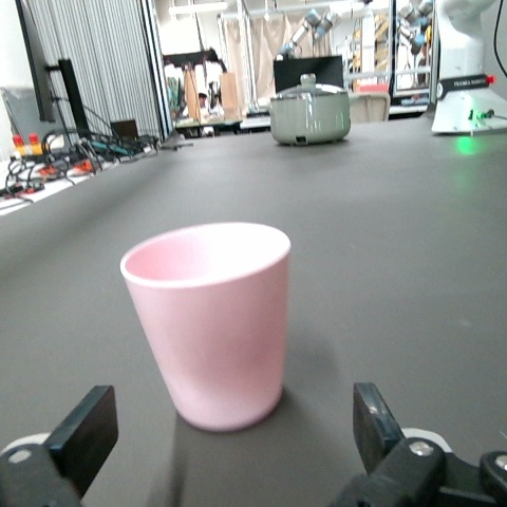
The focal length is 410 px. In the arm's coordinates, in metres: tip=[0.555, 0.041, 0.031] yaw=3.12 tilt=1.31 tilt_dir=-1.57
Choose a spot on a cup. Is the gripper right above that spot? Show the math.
Cup: pixel (209, 318)
Going straight down, the gripper lands at: (245, 460)
Offset right in the picture ≈ -0.006 m
Offset up in the picture ≈ 0.009 m
Picture right, in the arm's axes = (cos(yaw), sin(yaw)) = (cos(3.12), sin(3.12)) = (-1.000, 0.022)
Picture up, in the arm's axes = (-sin(yaw), cos(yaw)) = (-0.022, -1.000)
Move = offset right × picture right + offset up × picture up = -0.006 × (-1.000, 0.022) + 0.009 × (-0.022, -1.000) = (0.006, -0.009) m
Goal = tip + move = (0.555, 0.041) + (0.006, -0.009) = (0.561, 0.032) m
Length of the move = √(0.006² + (-0.009)²) = 0.011 m
Lined up (within 0.02 m)? 0.011 < 0.02, so yes
